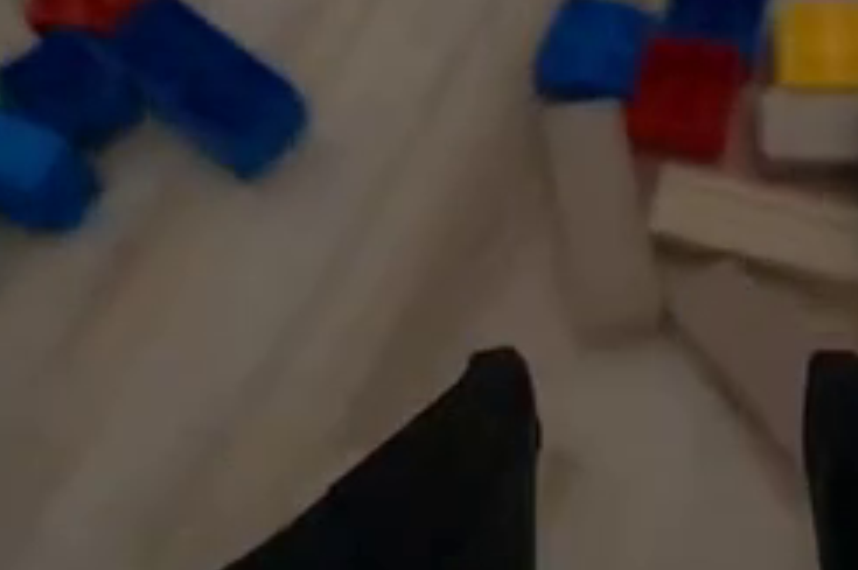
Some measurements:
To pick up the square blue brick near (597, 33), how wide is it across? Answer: 1.3 in
